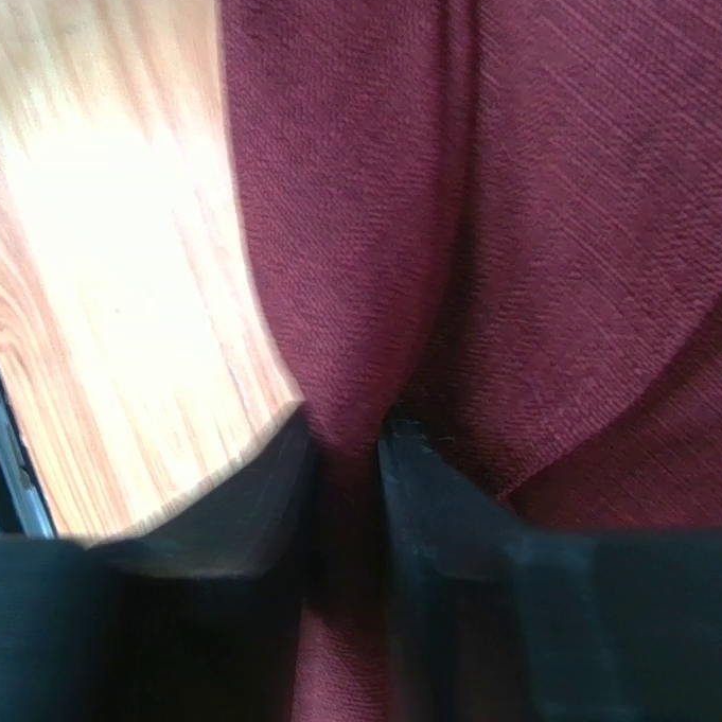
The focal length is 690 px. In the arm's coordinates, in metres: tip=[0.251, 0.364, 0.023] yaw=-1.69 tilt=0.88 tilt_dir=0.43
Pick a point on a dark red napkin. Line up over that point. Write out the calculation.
Dark red napkin: pixel (643, 185)
Going straight down, the gripper lands at: (372, 407)
Offset right in the picture ~ 0.056 m
Offset up in the picture ~ 0.048 m
Picture right, in the arm's axes = (cos(yaw), sin(yaw)) = (cos(-1.69), sin(-1.69)) = (-0.119, -0.993)
Picture up, in the arm's axes = (-sin(yaw), cos(yaw)) = (0.993, -0.119)
Move = offset right * picture right + offset up * picture up = 0.056 * (-0.119, -0.993) + 0.048 * (0.993, -0.119) = (0.041, -0.061) m
New position = tip + move = (0.251, 0.364) + (0.041, -0.061) = (0.292, 0.303) m
Length of the move = sqrt(0.041**2 + (-0.061)**2) = 0.073 m
Lined up to begin with (within 0.02 m)? 0.073 >= 0.02, so no
